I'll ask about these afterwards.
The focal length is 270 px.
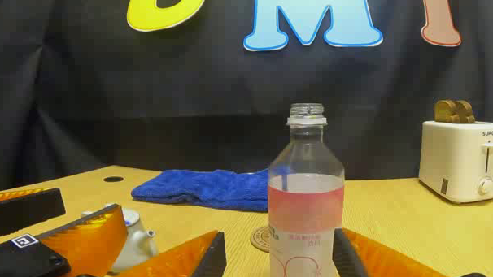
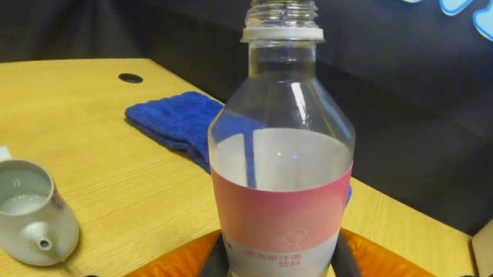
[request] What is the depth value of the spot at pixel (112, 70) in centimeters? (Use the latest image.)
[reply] 59.9 cm
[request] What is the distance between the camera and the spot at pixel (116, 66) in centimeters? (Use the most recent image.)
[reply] 62.4 cm
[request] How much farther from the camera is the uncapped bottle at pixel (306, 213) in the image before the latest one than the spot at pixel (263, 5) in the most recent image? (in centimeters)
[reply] 7.5 cm
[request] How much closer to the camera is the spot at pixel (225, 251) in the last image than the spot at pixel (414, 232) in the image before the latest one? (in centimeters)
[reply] 15.2 cm
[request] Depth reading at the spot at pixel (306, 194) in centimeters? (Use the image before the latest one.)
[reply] 16.1 cm
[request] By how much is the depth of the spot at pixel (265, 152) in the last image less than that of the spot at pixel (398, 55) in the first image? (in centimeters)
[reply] 44.0 cm
